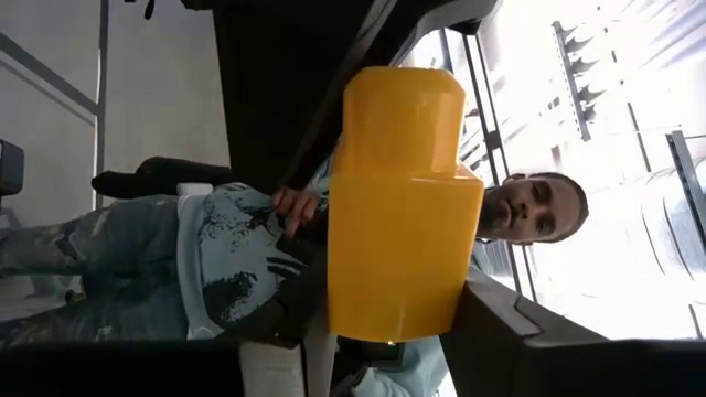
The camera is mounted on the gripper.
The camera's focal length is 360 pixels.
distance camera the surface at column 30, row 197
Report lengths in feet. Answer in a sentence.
The distance from the camera to the surface at column 30, row 197 is 4.4 ft.
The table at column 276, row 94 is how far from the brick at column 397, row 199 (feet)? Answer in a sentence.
A straight line from the brick at column 397, row 199 to the table at column 276, row 94 would be 0.1 ft long.
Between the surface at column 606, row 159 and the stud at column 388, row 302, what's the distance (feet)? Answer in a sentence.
Measured in 3D, the distance from the surface at column 606, row 159 to the stud at column 388, row 302 is 9.0 ft.
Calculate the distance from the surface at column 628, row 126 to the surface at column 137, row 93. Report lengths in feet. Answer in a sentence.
Measured in 3D, the distance from the surface at column 628, row 126 to the surface at column 137, row 93 is 10.3 ft.
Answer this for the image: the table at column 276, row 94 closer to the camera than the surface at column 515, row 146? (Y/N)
Y
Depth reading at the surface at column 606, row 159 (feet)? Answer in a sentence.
The surface at column 606, row 159 appears at a camera distance of 7.5 ft.
